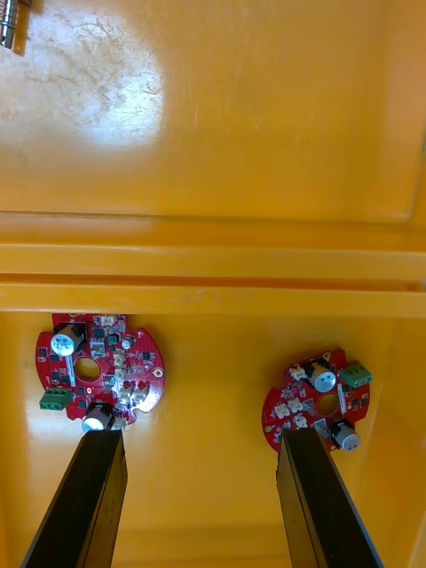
need width of the green connector at 52,399
Measure in centimetres.
1.9 centimetres

Looking at this photo, what's the depth of the circuit board at 299,403 in centimetres?
25.6 centimetres

